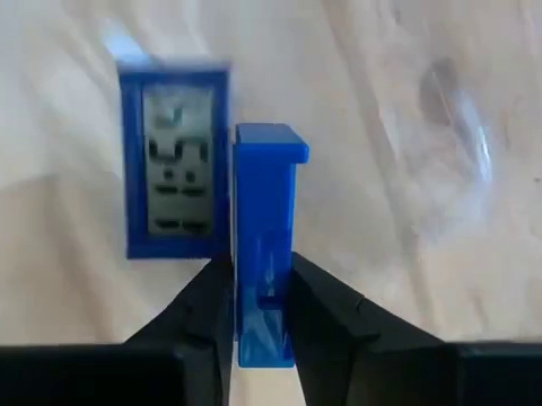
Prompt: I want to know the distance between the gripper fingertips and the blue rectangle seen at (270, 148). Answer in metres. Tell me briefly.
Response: The Euclidean distance from the gripper fingertips to the blue rectangle seen at (270, 148) is 0.043m.

